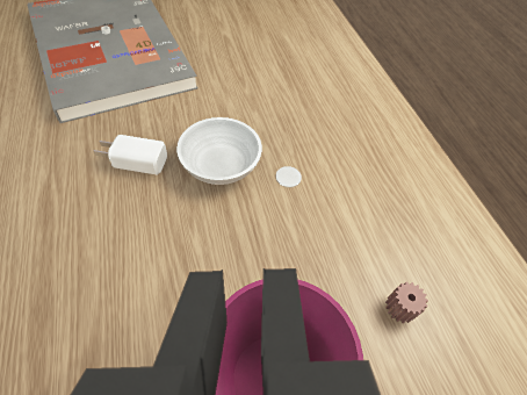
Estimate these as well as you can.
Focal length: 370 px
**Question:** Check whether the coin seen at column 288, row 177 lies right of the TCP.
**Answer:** Yes.

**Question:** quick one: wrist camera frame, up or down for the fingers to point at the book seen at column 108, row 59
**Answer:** up

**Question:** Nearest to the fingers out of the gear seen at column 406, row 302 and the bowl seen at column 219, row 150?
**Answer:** gear

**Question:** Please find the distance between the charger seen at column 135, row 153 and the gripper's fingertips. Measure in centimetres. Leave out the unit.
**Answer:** 25.9

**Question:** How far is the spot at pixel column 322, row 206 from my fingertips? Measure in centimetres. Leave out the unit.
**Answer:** 24.0

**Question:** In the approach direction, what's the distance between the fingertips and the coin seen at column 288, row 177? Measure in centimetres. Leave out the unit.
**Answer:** 25.0

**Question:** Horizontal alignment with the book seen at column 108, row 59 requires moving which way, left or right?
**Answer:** left

